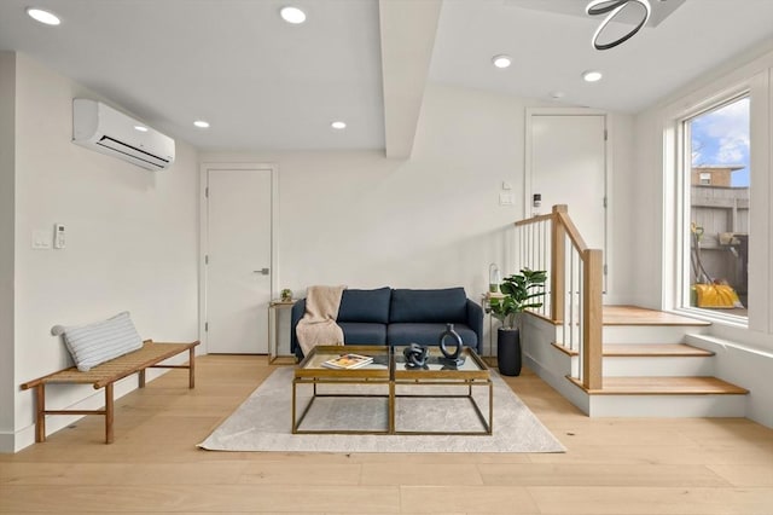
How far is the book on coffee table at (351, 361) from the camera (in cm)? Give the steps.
Endpoints: (324, 362), (373, 362)
Physical size ≈ 33.3 cm
Size in the image = 373 − 324 = 49 px
Focal length ≈ 410 px
Depth = focal length × physical size ÷ size in the image = 410 × 33.3 ÷ 49 = 278.6 cm
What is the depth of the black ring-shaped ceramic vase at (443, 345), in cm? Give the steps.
Endpoints: (450, 323), (450, 365)
Physical size ≈ 29.5 cm
Size in the image = 365 − 323 = 42 px
Depth = focal length × physical size ÷ size in the image = 410 × 29.5 ÷ 42 = 288.0 cm
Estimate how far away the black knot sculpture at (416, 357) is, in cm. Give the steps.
Endpoints: (403, 353), (427, 353)
Physical size ≈ 16.9 cm
Size in the image = 427 − 403 = 24 px
Depth = focal length × physical size ÷ size in the image = 410 × 16.9 ÷ 24 = 288.7 cm
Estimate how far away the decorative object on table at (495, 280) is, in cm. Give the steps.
Endpoints: (495, 263), (494, 293)
Physical size ≈ 33.8 cm
Size in the image = √((495 − 494)² + (293 − 263)²) = 30 px
Depth = focal length × physical size ÷ size in the image = 410 × 33.8 ÷ 30 = 461.9 cm
